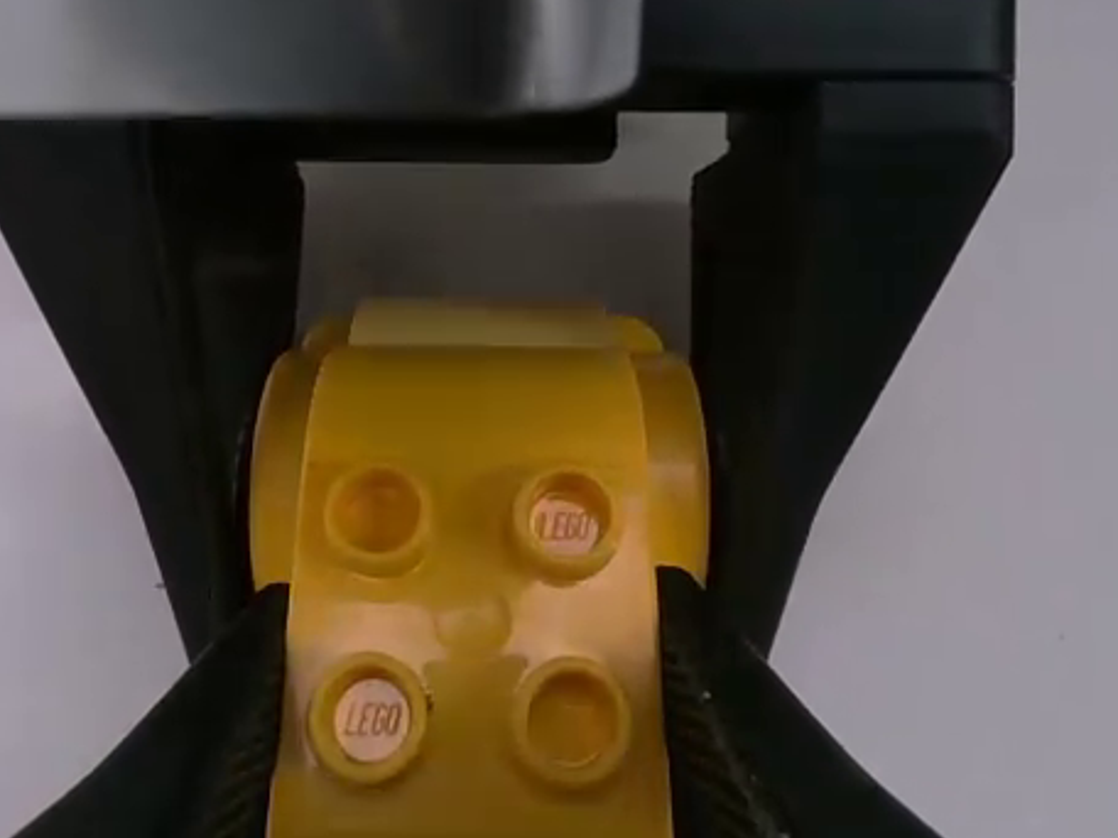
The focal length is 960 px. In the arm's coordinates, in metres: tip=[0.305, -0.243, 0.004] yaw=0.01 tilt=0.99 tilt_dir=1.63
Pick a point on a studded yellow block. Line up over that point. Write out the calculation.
Studded yellow block: at (476, 479)
Where the gripper would land: (472, 633)
Error right in the picture ≈ 0.001 m
Error up in the picture ≈ 0.011 m
Picture right, in the arm's axes = (cos(yaw), sin(yaw)) = (cos(0.01), sin(0.01)) = (1.000, 0.010)
Picture up, in the arm's axes = (-sin(yaw), cos(yaw)) = (-0.010, 1.000)
Move = error right · picture right + error up · picture up = 0.001 · (1.000, 0.010) + 0.011 · (-0.010, 1.000) = (0.001, 0.011) m
Target = tip + move = (0.305, -0.243) + (0.001, 0.011) = (0.306, -0.232) m
Distance to move = √(0.001² + 0.011²) = 0.011 m
Lined up before the move (within 0.02 m)? 0.011 < 0.02, so yes
